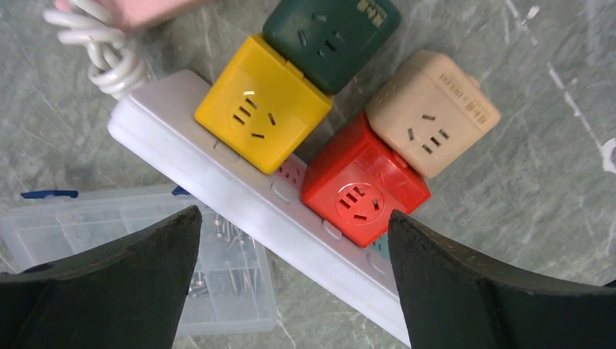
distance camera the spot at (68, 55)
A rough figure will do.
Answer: It's about 23 cm away.
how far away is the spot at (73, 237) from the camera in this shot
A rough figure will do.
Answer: 28 cm, roughly.
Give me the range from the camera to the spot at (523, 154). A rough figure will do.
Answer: I'd say 25 cm.
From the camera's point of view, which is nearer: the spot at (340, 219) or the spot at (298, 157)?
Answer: That's the spot at (340, 219).
